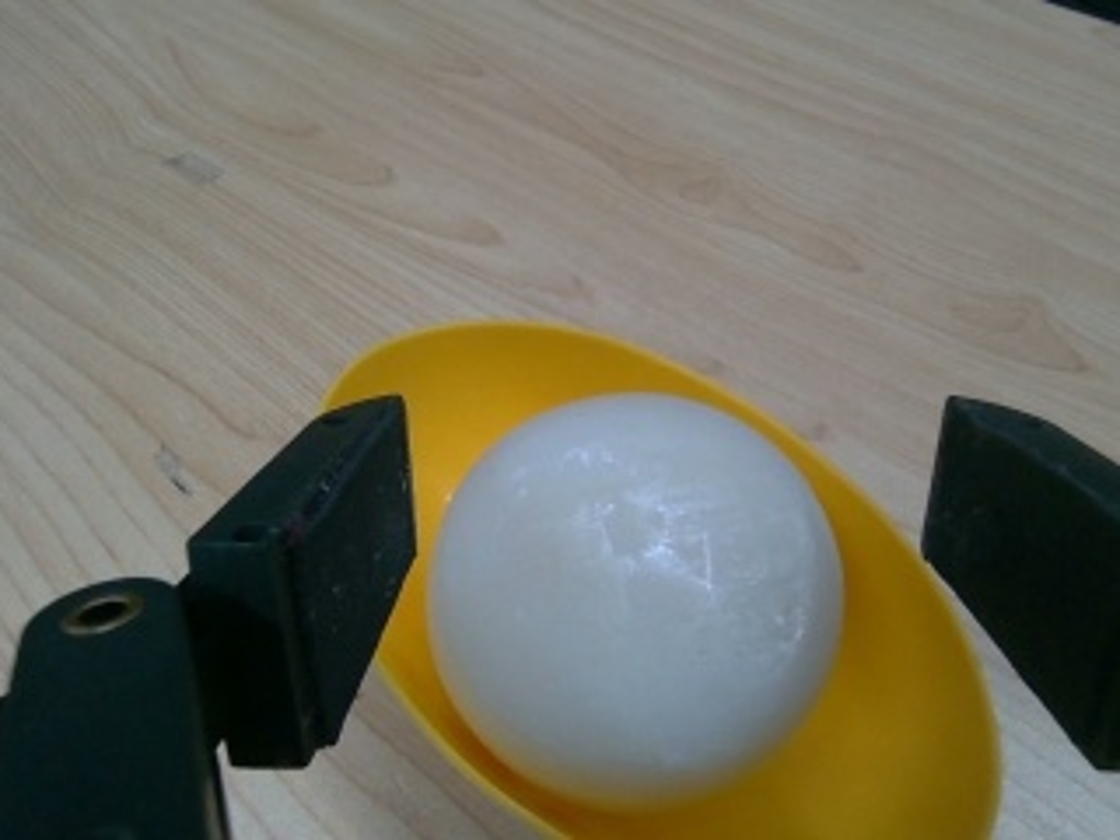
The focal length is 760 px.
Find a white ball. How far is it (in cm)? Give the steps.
Position in the image: (638, 579)
Edge pixels: (487, 742), (776, 453)
Apparent span = sqrt((776 - 487)^2 + (742 - 453)^2) = 409 px
Real span: about 6.3 cm
Distance = focal length * real span / apparent span = 760 * 6.3 / 409 = 11.7 cm
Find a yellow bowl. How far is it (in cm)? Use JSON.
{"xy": [883, 771], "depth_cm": 11.5}
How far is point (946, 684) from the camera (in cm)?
11.4
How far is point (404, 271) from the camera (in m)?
0.236
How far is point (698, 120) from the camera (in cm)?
27.2
